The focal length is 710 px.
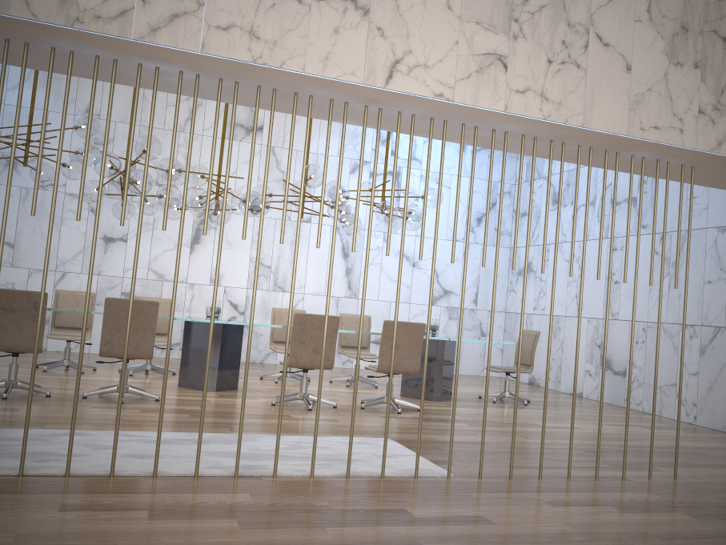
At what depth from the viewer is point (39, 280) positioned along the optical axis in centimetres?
1119

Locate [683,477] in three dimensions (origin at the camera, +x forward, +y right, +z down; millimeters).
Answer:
(5556, 2519, 1611)

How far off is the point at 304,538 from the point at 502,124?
312 centimetres

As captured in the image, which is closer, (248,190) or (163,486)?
(163,486)

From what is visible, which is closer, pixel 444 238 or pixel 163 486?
pixel 163 486

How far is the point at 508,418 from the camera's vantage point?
8004 millimetres

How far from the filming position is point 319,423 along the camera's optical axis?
21.8 ft

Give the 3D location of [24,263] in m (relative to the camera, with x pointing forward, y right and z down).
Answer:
(11.12, -5.24, -0.14)

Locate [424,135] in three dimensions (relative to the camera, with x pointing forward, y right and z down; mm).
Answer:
(5574, 487, -1081)

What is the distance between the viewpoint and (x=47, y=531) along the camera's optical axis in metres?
3.21

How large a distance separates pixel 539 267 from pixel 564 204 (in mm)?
1256

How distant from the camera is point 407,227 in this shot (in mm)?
8630

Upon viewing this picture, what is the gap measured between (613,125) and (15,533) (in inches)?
172

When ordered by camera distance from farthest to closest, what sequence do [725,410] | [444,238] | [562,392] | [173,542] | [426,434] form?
[444,238] → [562,392] → [725,410] → [426,434] → [173,542]

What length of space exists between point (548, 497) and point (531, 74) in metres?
2.81

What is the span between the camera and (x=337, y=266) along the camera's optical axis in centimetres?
1266

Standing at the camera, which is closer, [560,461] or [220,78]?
[220,78]

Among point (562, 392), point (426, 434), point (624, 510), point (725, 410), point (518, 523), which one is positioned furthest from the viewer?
point (562, 392)

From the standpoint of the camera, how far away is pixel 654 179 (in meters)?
10.0

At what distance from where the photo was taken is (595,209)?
1125cm

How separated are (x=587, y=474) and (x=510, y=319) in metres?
8.24

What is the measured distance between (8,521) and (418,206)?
6.97m

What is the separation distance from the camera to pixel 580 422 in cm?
824
